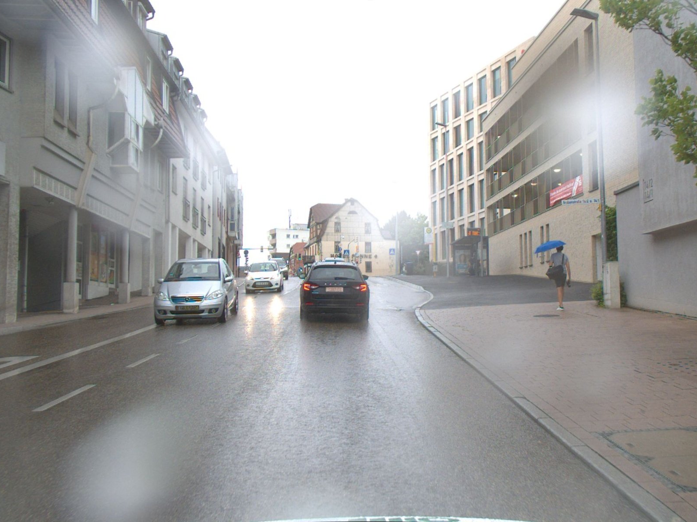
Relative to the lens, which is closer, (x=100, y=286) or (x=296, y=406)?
(x=296, y=406)

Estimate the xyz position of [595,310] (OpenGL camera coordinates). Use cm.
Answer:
(627, -120, -1772)

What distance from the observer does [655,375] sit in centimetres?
846

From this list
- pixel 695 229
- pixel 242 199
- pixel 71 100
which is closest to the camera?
pixel 695 229

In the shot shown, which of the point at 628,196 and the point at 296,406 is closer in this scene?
the point at 296,406

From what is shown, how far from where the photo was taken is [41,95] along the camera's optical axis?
18623 millimetres

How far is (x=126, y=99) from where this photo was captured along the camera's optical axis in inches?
922

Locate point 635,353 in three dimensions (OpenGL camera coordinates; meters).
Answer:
(4.23, -1.31, -10.27)

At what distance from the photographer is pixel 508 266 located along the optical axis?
50.5 metres

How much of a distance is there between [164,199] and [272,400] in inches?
1046

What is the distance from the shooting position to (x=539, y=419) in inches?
269

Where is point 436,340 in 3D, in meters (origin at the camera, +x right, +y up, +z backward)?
(1.72, -1.47, -13.64)

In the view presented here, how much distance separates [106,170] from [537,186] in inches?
1303

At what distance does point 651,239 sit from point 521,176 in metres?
30.0

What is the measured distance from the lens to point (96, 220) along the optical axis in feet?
85.4

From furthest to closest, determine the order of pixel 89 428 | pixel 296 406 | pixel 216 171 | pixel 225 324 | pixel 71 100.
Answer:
pixel 216 171, pixel 71 100, pixel 225 324, pixel 296 406, pixel 89 428

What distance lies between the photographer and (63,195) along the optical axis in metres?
20.4

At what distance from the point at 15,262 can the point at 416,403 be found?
46.2ft

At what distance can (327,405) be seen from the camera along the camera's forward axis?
737 cm

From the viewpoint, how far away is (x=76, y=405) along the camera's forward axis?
7698 mm

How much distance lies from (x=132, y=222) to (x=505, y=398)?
21733mm

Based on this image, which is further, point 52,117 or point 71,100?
point 71,100

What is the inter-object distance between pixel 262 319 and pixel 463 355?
7.78 meters
